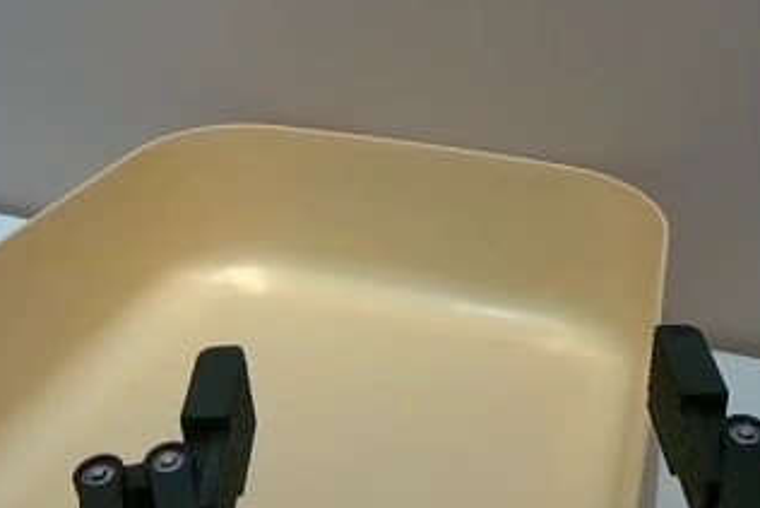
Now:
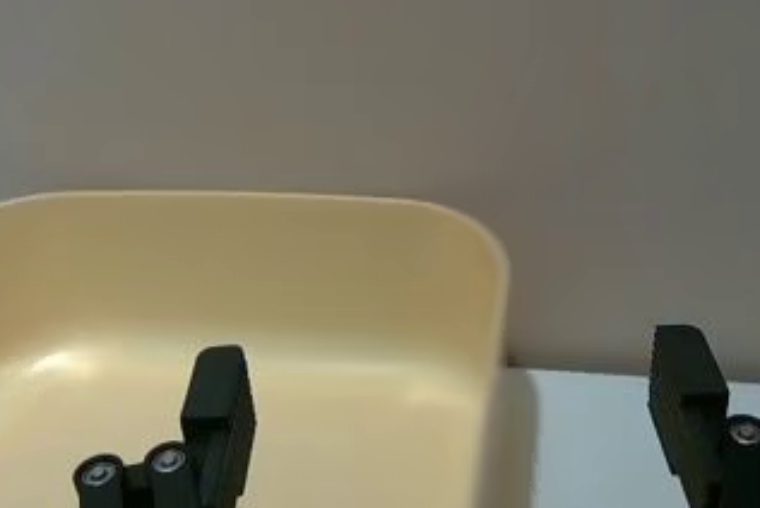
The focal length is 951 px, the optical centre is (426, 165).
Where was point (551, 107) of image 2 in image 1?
[720, 96]
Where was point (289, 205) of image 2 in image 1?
[471, 159]
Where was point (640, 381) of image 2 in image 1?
[759, 364]
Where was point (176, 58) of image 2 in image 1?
[397, 17]
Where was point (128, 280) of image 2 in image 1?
[311, 212]
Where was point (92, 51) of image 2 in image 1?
[324, 3]
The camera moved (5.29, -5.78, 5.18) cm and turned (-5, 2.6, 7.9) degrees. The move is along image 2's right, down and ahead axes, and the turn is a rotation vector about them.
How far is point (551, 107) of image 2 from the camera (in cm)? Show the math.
In image 1: (720, 96)
Lens distortion: small
Without the rotation = (720, 96) rotated by (5, -2.6, -7.9) degrees = (659, -23)
Parallax in y = -23 - 107 = -130 px
Pixels from centre = -23 - 165 = -188 px
Depth = (focal length × move down - pixels from centre × move ahead) / parallax = (951 × (-5.78) - (-188) × 5.18) / (-130) = (-5496.78 - (-973.84)) / (-130) = -4522.94 / (-130) = 34.8 cm
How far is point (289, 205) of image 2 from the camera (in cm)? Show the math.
In image 1: (471, 159)
Lens distortion: small
Without the rotation = (471, 159) rotated by (5, -2.6, -7.9) degrees = (421, 73)
Parallax in x = 421 - 289 = 132 px
Pixels from centre = 421 - 426 = -5 px
Depth = (focal length × move right - pixels from centre × move ahead) / parallax = (951 × 5.29 - (-5) × 5.18) / 132 = (5030.79 - (-25.9)) / 132 = 5056.69 / 132 = 38.3 cm
